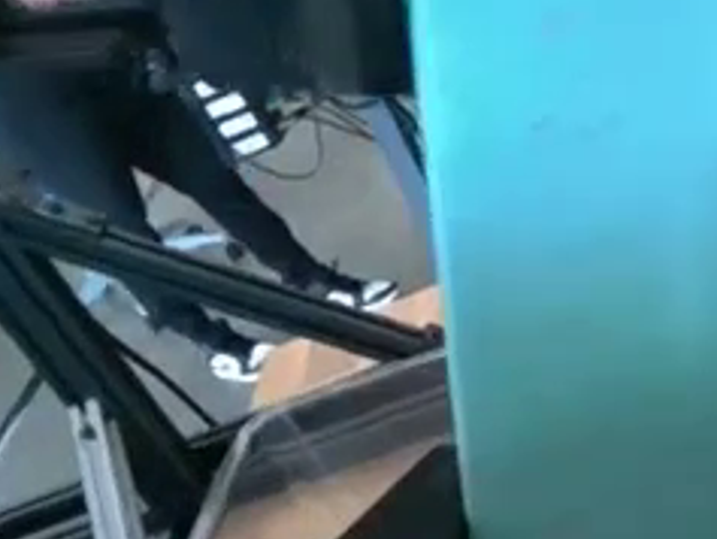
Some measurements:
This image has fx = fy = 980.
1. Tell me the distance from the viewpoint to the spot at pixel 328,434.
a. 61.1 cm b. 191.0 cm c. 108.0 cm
a. 61.1 cm
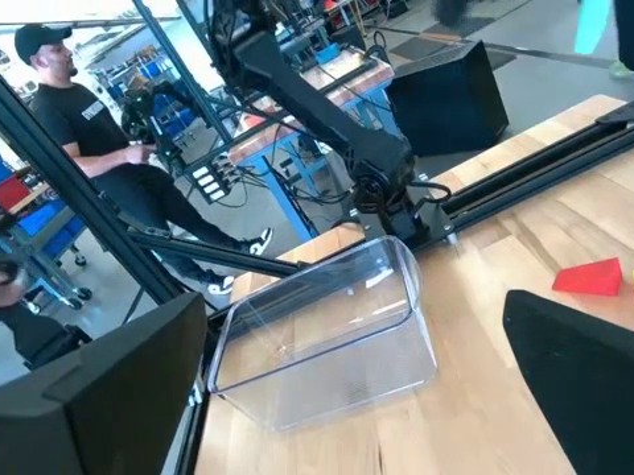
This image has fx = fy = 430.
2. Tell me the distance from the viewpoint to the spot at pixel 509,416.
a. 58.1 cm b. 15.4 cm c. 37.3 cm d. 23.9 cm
c. 37.3 cm
